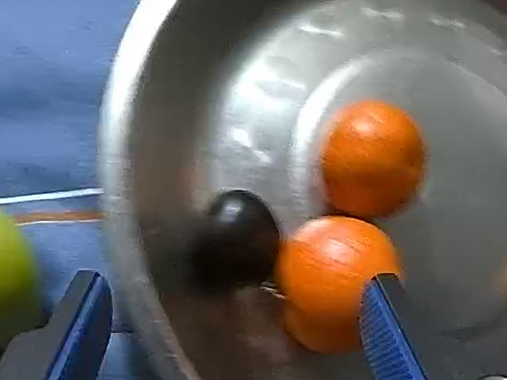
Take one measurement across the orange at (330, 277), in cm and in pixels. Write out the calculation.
Real span ≈ 3.8 cm
Opposite edges: (296, 339), (362, 221)
Span in pixels = √((362 − 296)² + (339 − 221)²) = 135 px
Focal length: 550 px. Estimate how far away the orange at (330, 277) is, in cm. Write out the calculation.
Depth = focal length × real span ÷ span in pixels = 550 × 3.8 ÷ 135 = 15.5 cm
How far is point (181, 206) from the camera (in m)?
0.167
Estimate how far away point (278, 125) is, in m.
0.191
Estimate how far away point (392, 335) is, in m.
0.091
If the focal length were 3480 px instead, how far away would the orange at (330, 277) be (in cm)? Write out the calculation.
Depth = focal length × real span ÷ span in pixels = 3480 × 3.8 ÷ 135 = 98.0 cm
